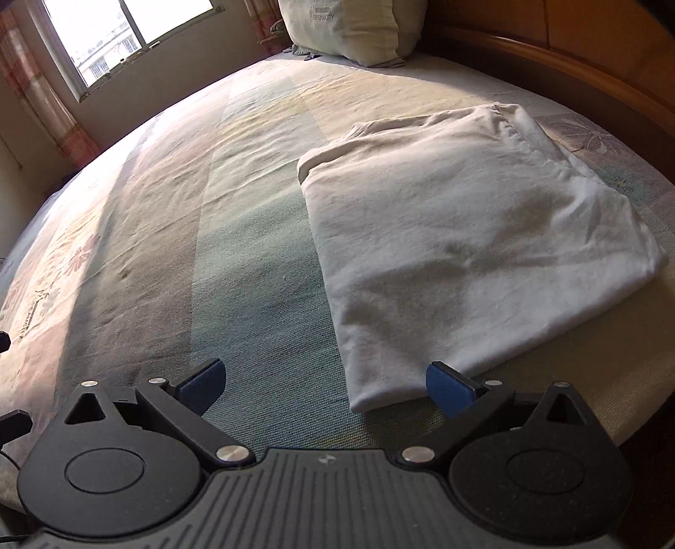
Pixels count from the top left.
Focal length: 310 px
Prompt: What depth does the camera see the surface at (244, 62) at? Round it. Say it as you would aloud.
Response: One hundred eighty-four centimetres.

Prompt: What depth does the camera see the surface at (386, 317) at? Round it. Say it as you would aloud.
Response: Sixteen centimetres.

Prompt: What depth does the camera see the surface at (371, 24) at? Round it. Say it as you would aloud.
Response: Forty-four centimetres.

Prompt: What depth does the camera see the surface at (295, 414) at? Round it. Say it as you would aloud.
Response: Sixteen centimetres.

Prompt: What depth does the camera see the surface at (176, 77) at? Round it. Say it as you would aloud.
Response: One hundred seventy-eight centimetres.

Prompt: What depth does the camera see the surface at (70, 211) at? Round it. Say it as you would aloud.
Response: Sixty-eight centimetres.

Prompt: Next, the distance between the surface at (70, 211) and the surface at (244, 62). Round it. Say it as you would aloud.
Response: One hundred eighty-five centimetres.

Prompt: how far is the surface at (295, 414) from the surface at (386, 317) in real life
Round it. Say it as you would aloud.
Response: Seven centimetres.

